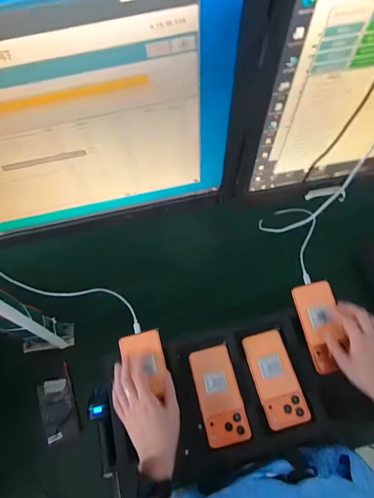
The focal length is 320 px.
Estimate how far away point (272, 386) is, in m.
0.60
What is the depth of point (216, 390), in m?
0.59
